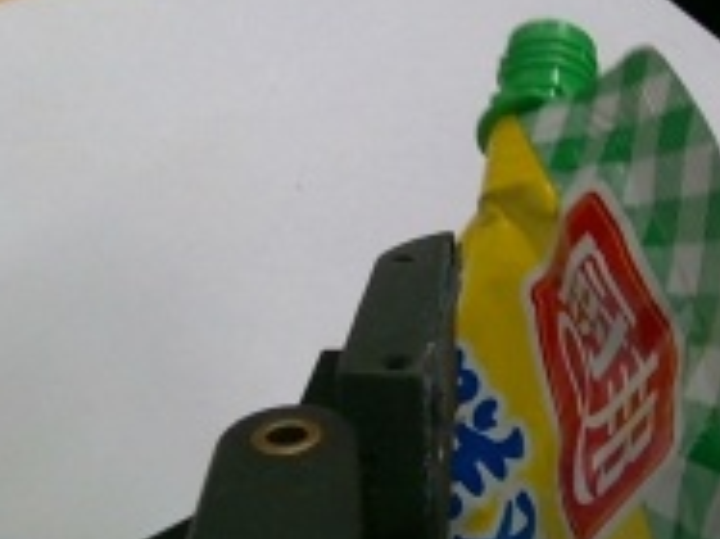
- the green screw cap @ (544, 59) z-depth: 12 centimetres
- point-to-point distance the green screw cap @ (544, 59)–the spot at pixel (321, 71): 27 centimetres
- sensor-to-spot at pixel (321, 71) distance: 39 centimetres
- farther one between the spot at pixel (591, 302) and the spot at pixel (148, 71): the spot at pixel (148, 71)
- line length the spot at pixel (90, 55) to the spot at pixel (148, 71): 2 centimetres
